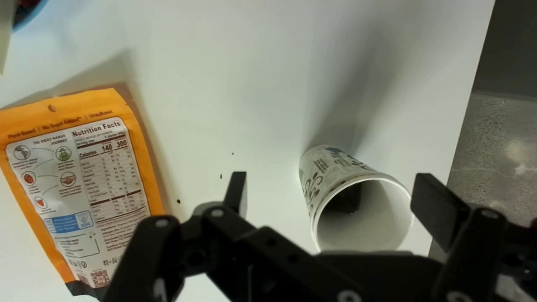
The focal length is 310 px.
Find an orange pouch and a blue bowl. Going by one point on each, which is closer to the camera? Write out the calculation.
Orange pouch: pixel (77, 169), depth ≈ 30.9 cm
Blue bowl: pixel (19, 24), depth ≈ 22.4 cm
Compare the depths: 22.4 < 30.9
Answer: blue bowl
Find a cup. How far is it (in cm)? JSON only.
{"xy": [357, 197], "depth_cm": 32.6}
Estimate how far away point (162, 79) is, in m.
0.31
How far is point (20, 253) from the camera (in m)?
0.35
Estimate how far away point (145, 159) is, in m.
0.32
